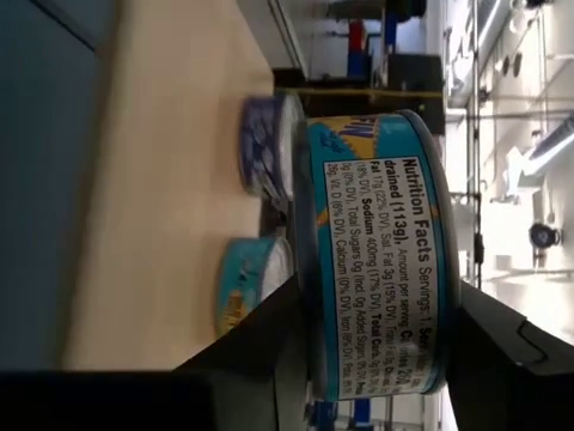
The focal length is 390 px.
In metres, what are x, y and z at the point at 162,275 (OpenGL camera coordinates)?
(-0.062, -0.031, -0.203)

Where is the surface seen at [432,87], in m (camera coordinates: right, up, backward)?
(1.018, 0.891, -2.628)

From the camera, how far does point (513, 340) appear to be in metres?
0.061

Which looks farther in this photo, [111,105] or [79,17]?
[79,17]

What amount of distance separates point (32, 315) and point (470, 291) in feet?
1.068

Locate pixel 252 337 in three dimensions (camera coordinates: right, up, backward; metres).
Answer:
(-0.006, -0.021, -0.067)

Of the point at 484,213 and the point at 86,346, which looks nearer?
the point at 86,346

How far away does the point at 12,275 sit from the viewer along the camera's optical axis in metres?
0.290

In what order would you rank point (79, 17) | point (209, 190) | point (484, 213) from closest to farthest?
point (209, 190) → point (79, 17) → point (484, 213)

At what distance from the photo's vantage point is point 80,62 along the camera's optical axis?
0.339m

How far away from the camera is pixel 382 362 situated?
8.3cm

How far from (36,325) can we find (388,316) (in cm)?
31.8

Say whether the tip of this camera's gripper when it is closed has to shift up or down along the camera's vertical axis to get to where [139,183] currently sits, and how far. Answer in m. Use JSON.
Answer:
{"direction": "up", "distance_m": 0.033}

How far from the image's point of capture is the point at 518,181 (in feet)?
10.781

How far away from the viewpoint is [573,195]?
2761 mm

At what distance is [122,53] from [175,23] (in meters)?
0.047

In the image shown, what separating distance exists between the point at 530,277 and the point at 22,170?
3705mm

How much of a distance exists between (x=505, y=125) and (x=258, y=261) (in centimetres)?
384.1

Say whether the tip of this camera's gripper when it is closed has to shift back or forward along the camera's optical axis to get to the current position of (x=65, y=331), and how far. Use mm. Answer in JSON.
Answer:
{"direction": "forward", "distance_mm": 44}

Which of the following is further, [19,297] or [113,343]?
[19,297]

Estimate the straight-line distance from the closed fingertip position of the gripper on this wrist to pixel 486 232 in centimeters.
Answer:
388.3

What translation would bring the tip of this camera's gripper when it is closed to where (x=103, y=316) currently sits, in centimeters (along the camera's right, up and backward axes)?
(-9.4, -2.1, -5.5)

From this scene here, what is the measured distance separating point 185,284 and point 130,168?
0.080 m

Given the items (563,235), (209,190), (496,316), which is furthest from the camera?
(563,235)

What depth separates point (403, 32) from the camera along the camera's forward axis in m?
4.080

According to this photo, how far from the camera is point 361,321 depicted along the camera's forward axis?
0.080 meters

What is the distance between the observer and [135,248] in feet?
0.591
